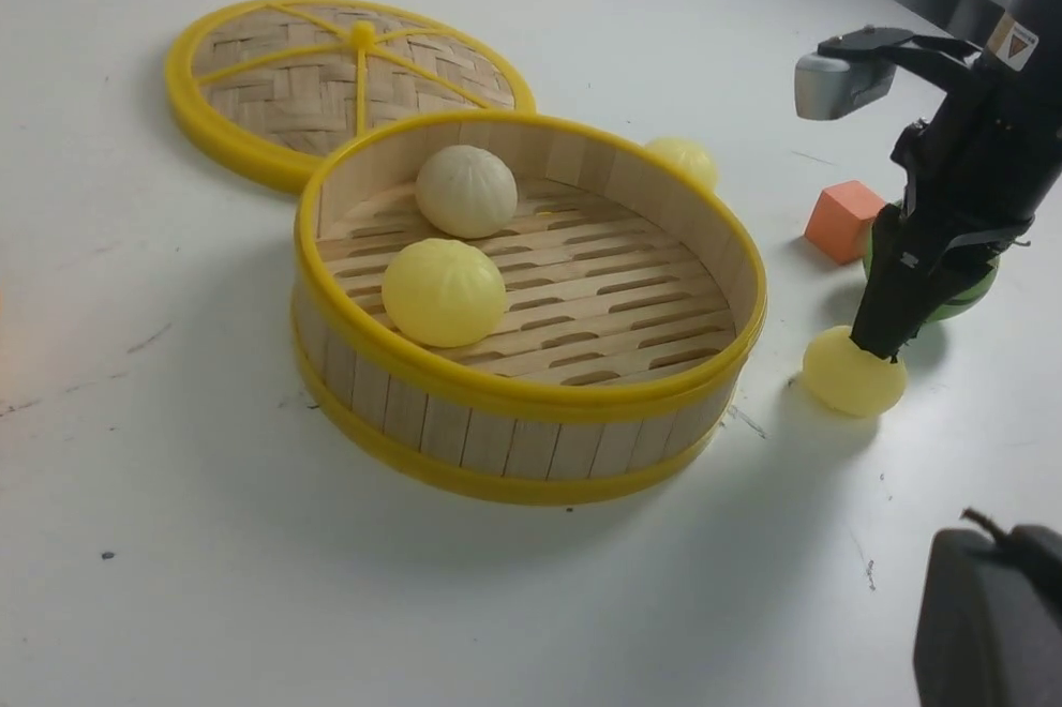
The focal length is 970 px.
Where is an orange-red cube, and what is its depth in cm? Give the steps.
Location: (843, 222)
Endpoints: (827, 255), (859, 183)
Size in the image = sqrt((859 - 827)^2 + (255 - 183)^2) = 79 px
Physical size ≈ 5.2 cm
Distance from the camera = focal length * physical size / size in the image = 970 * 5.2 / 79 = 63.8 cm
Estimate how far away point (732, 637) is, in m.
0.40
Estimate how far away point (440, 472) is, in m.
0.41
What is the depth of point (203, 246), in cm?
50.6
